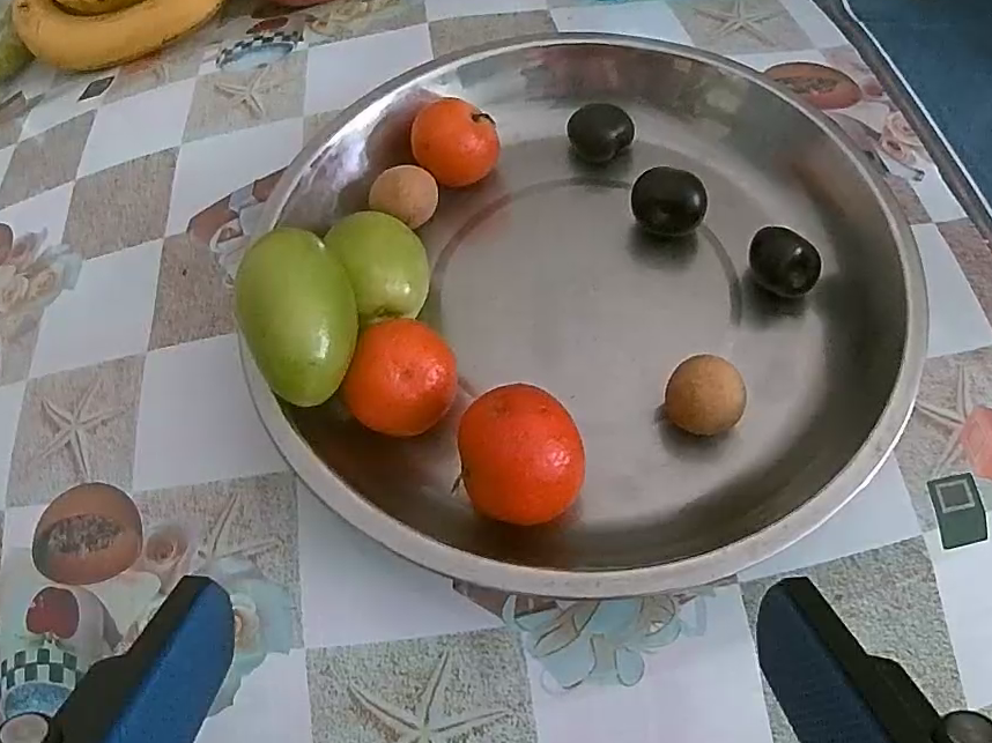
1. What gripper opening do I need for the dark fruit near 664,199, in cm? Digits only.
2.8
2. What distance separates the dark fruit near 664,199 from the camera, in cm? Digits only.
24.2
